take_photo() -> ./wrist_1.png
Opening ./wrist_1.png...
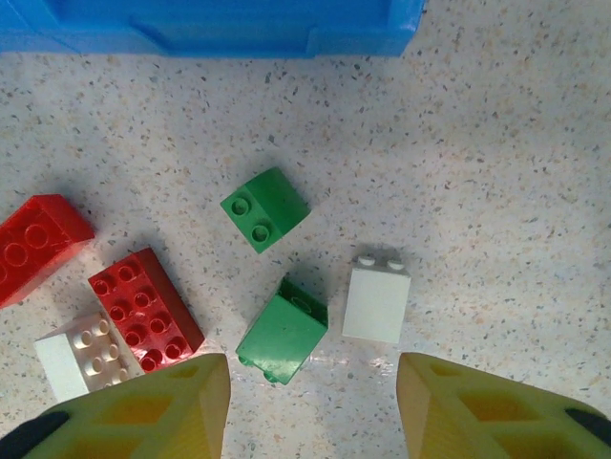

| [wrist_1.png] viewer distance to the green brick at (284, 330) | 7.3 in |
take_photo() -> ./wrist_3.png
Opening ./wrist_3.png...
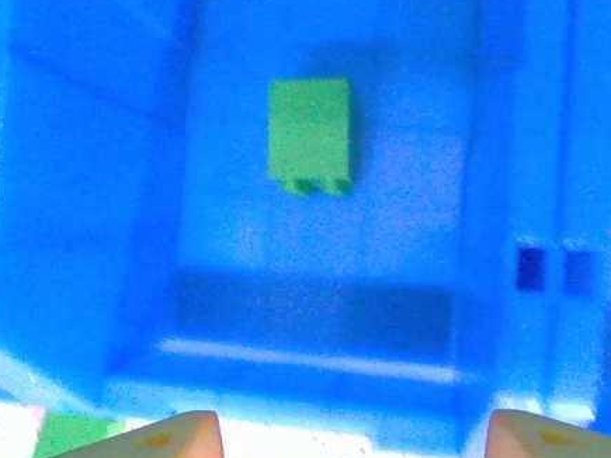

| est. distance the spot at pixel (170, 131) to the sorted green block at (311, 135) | 2.6 in |
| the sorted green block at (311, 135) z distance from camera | 8.2 in |
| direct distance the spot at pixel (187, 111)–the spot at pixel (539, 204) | 6.9 in |
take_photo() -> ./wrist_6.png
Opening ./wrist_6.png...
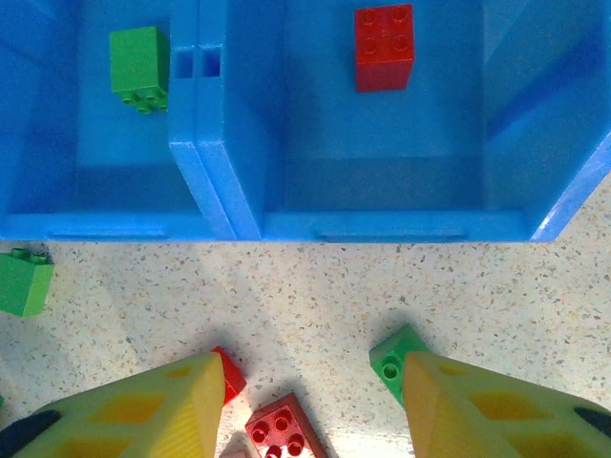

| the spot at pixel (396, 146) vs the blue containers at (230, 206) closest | the blue containers at (230, 206) |
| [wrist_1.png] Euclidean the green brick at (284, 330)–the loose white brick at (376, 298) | 2.0 in |
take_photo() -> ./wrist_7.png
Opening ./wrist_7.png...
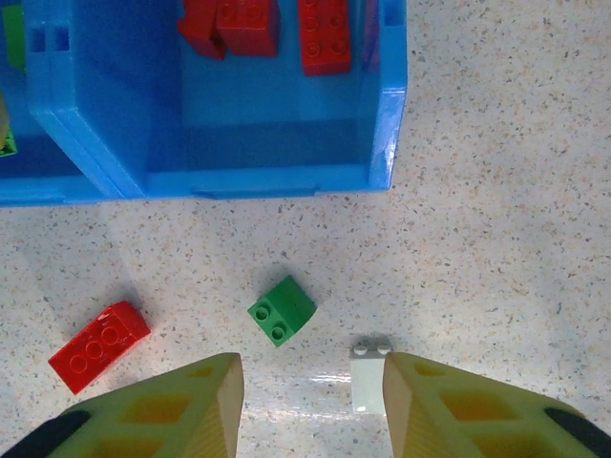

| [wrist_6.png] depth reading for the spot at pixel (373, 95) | 9.5 in |
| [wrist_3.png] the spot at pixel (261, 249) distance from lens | 9.7 in |
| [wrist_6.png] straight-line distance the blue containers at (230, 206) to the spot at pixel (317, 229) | 1.8 in |
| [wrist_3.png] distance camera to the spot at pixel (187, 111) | 10.0 in |
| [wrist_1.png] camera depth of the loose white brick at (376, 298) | 7.8 in |
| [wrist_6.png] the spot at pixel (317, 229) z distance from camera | 7.5 in |
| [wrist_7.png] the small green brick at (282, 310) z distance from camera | 9.5 in |
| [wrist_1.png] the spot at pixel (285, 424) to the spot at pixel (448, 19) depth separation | 1.4 in |
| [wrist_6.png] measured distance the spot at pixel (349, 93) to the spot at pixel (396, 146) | 1.8 in |
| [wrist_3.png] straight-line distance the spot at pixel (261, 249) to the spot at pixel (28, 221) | 4.1 in |
